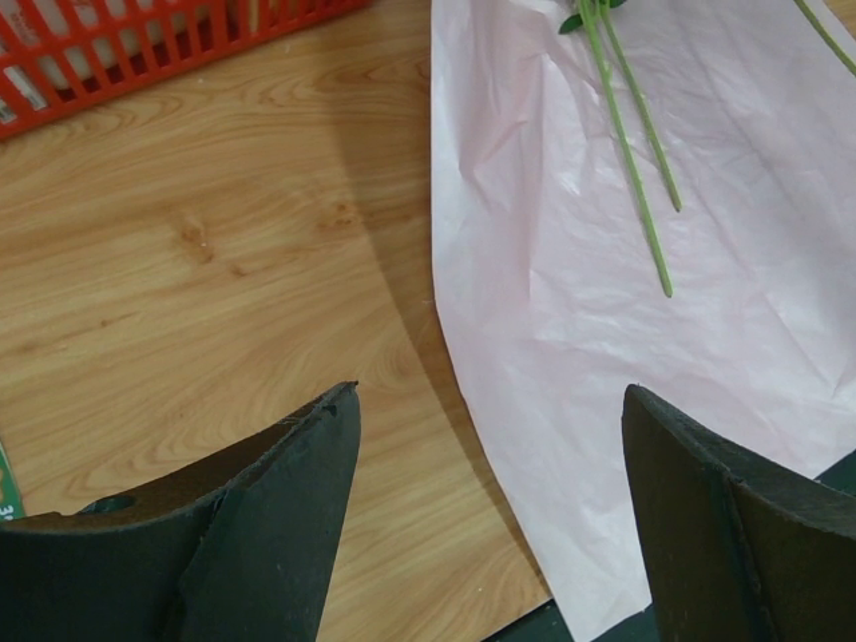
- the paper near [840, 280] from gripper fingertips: 42.6 cm.
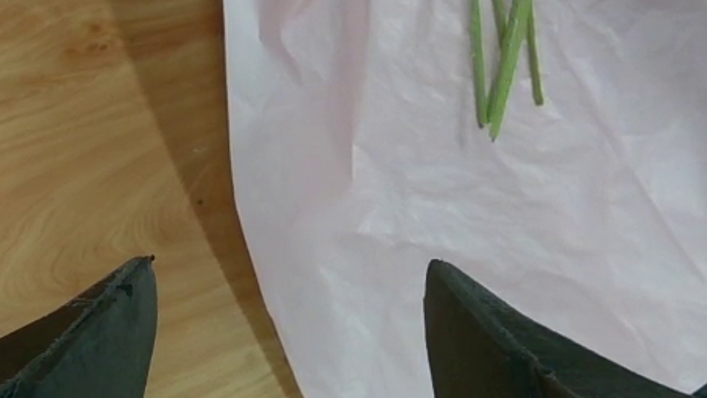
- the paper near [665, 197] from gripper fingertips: 37.3 cm.
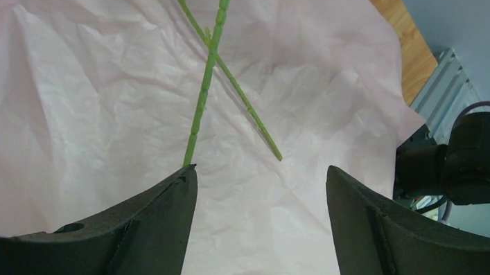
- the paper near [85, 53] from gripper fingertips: 17.4 cm.
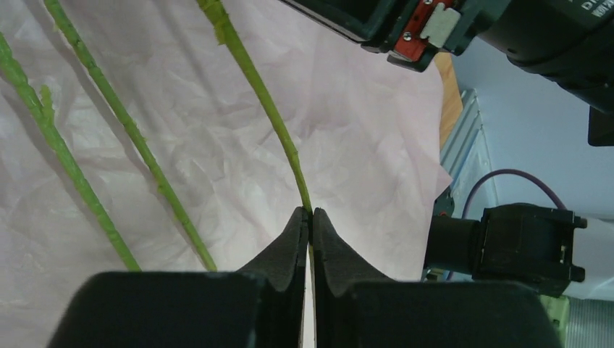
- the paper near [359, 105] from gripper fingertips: 15.4 cm.
